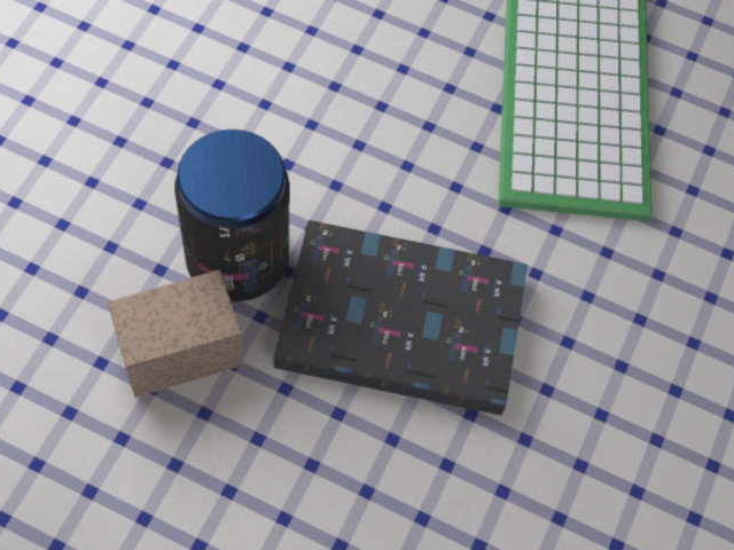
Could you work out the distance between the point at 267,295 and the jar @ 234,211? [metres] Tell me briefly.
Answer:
That's roughly 0.137 meters.
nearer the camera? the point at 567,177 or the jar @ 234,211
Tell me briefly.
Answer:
The jar @ 234,211.
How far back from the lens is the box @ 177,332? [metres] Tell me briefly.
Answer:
Roughly 0.886 meters from the viewpoint.
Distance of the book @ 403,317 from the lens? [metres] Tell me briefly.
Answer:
The book @ 403,317 sits about 0.947 meters away.
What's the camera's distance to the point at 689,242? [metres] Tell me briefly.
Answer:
1.022 meters from the camera.
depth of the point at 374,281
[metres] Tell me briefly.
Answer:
I'd estimate 0.960 meters.
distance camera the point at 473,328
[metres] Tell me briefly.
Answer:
Depth: 0.947 meters.
